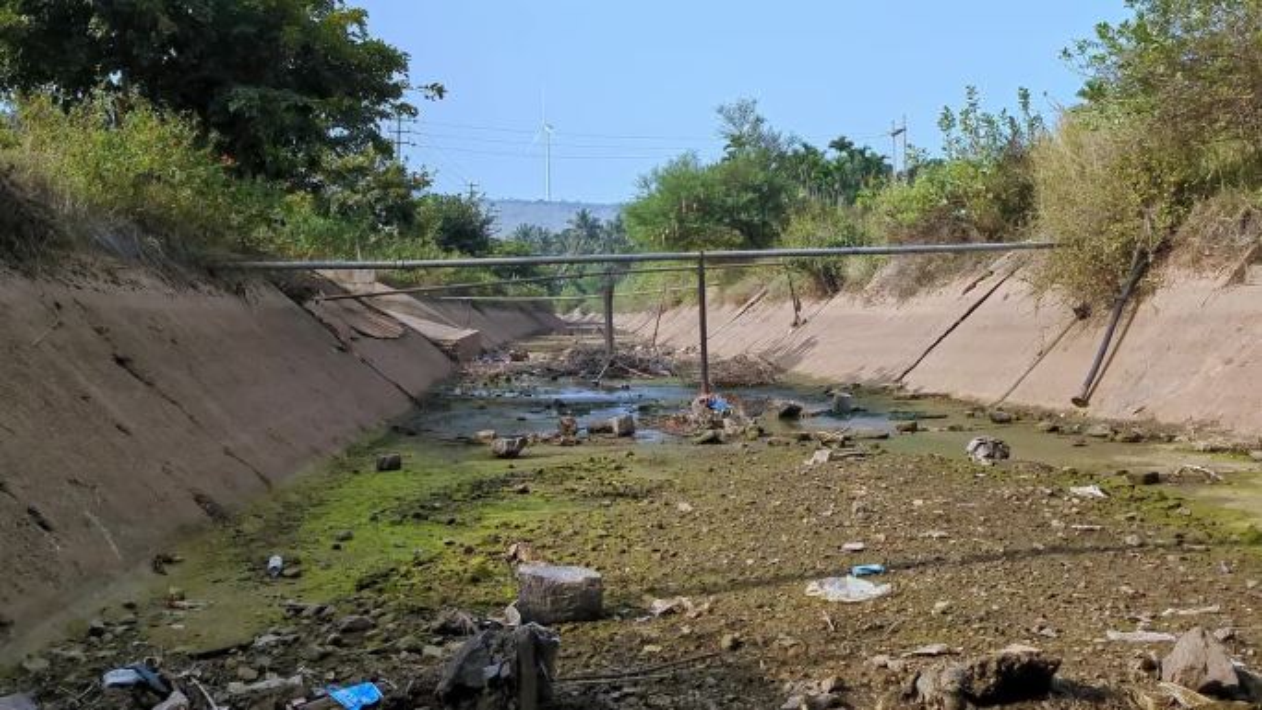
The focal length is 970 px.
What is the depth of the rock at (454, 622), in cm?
369.5
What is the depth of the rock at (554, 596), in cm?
374.2
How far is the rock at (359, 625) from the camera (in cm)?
372.9
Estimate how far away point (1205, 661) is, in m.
2.832
